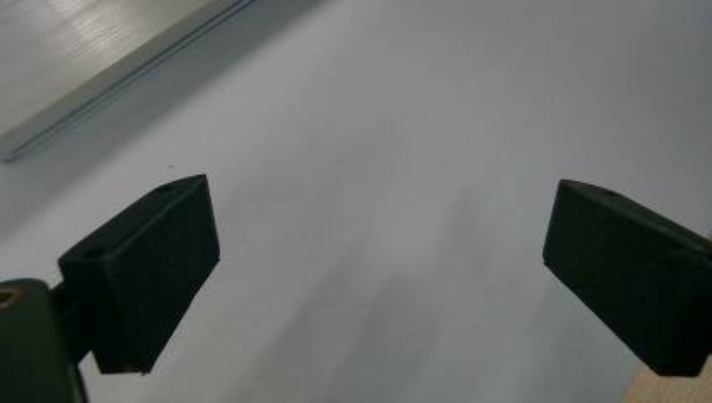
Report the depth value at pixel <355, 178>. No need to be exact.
Roughly 16 cm from the viewpoint.

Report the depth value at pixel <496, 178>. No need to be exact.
Roughly 16 cm from the viewpoint.

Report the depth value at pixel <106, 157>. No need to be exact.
Roughly 18 cm from the viewpoint.

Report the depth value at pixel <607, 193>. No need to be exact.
Roughly 8 cm from the viewpoint.

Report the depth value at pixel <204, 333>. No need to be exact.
Roughly 14 cm from the viewpoint.

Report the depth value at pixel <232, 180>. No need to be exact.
Roughly 17 cm from the viewpoint.

